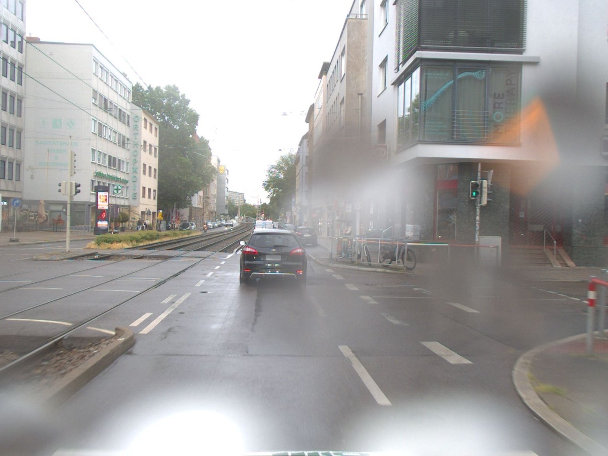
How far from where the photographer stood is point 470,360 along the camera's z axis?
7.34m

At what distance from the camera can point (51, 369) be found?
285 inches

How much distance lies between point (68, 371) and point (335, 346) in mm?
3399

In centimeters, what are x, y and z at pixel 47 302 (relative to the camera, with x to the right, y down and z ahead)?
(-513, 142, 1216)

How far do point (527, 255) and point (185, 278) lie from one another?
517 inches

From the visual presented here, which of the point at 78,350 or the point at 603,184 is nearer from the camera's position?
the point at 78,350

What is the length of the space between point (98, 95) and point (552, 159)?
5873cm

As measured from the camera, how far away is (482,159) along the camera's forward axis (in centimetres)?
2292

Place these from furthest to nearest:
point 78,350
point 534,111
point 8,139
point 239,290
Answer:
point 8,139 → point 534,111 → point 239,290 → point 78,350

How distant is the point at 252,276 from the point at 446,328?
6.60m

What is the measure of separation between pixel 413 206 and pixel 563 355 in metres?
21.5

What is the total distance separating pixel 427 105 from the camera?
22482mm

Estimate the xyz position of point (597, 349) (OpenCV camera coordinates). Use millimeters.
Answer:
(3770, 1490, 7988)

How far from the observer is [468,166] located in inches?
921

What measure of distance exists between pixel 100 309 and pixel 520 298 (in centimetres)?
943

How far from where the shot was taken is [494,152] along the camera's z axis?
22534 mm

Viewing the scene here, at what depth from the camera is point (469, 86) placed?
22.6 m

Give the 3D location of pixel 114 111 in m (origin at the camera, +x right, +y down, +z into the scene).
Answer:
(-24.13, -14.17, 77.56)

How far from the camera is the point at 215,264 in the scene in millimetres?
24079

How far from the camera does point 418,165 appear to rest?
2564 cm

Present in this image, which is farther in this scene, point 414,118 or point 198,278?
point 414,118

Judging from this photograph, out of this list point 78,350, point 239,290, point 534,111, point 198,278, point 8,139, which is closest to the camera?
point 78,350

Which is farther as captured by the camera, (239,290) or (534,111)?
(534,111)
